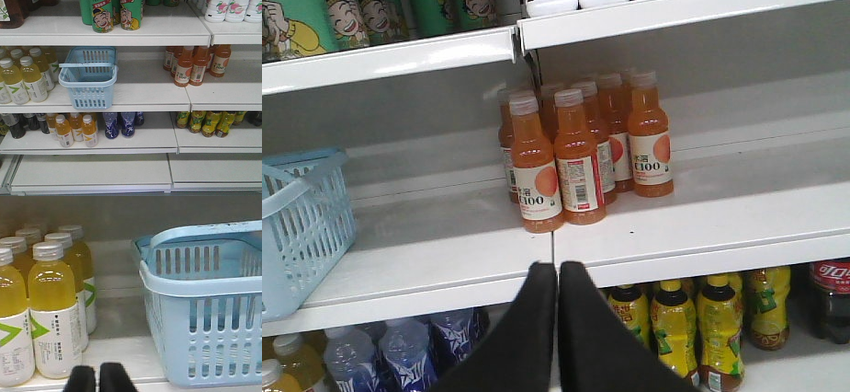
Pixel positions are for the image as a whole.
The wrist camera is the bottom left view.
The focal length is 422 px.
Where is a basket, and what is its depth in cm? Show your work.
Location: (225, 332)
Edges: (222, 224), (237, 385)
Size in pixels = √((237 - 222)² + (385 - 224)²) = 162 px
Physical size ≈ 20.3 cm
Depth = focal length · physical size / size in pixels = 422 · 20.3 / 162 = 52.9 cm
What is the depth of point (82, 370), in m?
0.113
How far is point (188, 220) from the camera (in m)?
0.852
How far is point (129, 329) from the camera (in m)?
0.728
